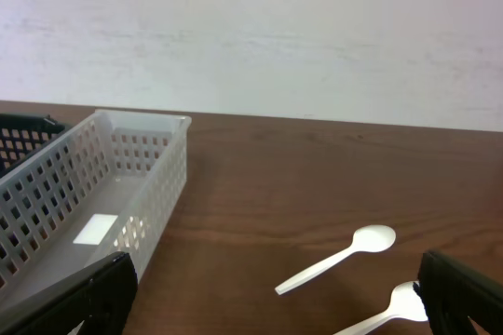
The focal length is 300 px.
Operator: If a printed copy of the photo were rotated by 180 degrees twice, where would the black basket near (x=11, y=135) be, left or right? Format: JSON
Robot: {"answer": "left"}
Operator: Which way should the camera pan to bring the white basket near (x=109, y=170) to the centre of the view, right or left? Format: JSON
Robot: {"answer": "left"}
